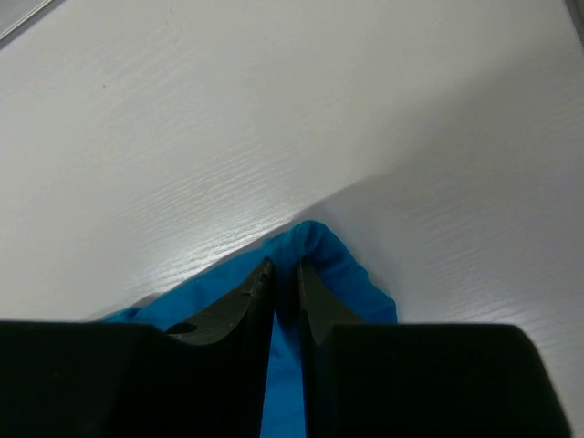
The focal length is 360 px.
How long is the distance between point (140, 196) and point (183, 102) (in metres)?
0.057

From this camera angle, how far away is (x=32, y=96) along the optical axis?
0.199 meters

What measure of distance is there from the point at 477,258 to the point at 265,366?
0.357 feet

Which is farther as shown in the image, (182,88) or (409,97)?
(182,88)

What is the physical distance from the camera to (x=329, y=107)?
0.167 metres

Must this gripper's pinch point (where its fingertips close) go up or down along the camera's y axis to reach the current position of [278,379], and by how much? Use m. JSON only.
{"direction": "down", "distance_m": 0.059}

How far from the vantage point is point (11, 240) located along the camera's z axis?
0.218 metres

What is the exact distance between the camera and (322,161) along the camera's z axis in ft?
0.563

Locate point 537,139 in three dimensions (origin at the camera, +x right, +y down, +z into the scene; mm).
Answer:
(101, -33, 151)

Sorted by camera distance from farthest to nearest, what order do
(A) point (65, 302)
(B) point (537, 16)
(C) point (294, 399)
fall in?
(A) point (65, 302), (C) point (294, 399), (B) point (537, 16)

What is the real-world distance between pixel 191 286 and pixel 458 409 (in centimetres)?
17.2

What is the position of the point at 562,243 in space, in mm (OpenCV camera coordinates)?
(115, 12, 155)

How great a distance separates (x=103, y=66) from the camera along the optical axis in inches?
7.38

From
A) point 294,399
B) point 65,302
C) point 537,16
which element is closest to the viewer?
point 537,16

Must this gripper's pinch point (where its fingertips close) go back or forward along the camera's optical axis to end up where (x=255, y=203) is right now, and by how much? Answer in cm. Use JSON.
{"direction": "forward", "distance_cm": 3.3}

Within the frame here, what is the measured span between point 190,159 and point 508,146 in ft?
0.494

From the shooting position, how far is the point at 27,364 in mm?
32

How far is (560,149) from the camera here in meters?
0.150

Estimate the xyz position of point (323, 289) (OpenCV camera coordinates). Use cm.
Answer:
(0.7, 2.1, 10.4)

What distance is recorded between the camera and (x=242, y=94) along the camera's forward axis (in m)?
0.174

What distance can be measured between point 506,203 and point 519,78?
0.174 feet

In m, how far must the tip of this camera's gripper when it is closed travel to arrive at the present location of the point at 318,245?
0.017

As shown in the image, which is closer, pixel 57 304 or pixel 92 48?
pixel 92 48

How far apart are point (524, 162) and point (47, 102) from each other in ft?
0.805

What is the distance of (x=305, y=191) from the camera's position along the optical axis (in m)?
0.175

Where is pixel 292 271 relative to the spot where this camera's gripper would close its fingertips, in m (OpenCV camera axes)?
(0.003, 0.004, 0.000)

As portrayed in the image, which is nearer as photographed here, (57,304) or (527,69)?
(527,69)
